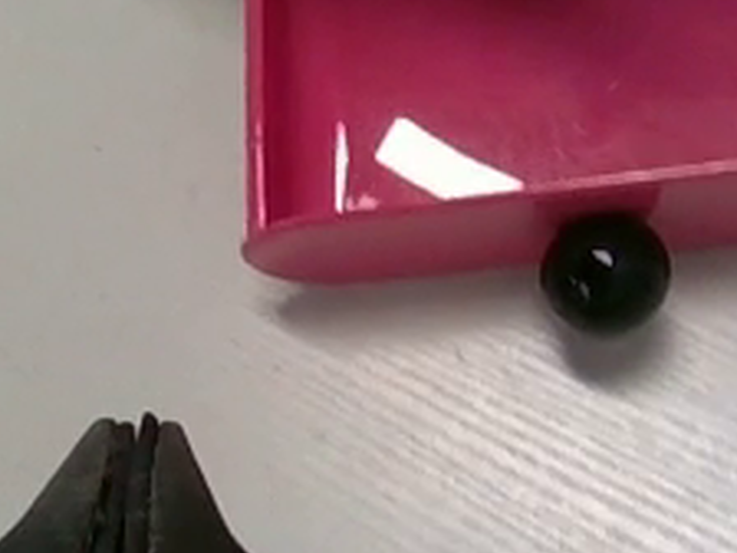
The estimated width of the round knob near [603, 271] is 2.9 cm.
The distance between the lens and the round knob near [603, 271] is 30.0 cm.
